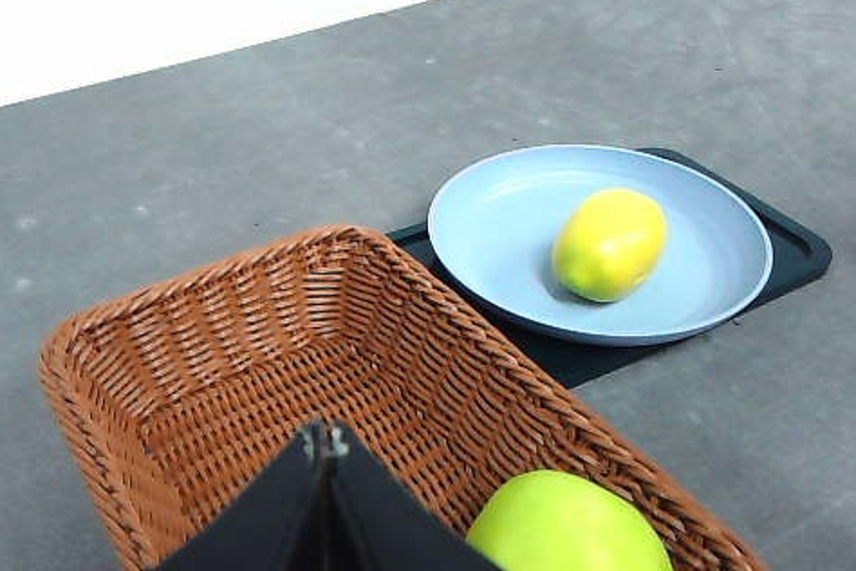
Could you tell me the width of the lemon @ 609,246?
5.4 centimeters
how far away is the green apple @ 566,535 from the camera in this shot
27.7 centimeters
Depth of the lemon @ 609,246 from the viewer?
45.5 centimeters
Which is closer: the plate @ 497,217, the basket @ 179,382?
The basket
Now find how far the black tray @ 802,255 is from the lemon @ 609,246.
15.5 centimeters
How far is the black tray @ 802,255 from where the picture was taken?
51.7 centimeters
